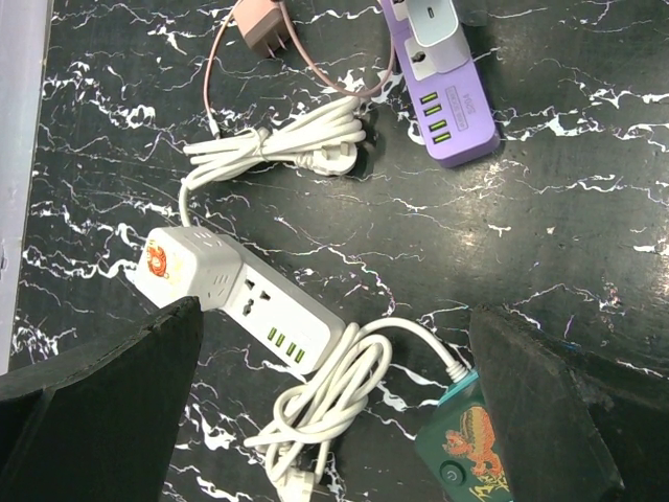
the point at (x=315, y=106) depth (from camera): 40.0cm
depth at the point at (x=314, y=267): 39.9cm
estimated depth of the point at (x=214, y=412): 44.6cm
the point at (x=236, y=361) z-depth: 43.5cm
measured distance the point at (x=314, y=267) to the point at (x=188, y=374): 26.4cm
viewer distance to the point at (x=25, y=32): 56.7cm
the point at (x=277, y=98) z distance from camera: 41.7cm
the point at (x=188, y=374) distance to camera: 13.7cm
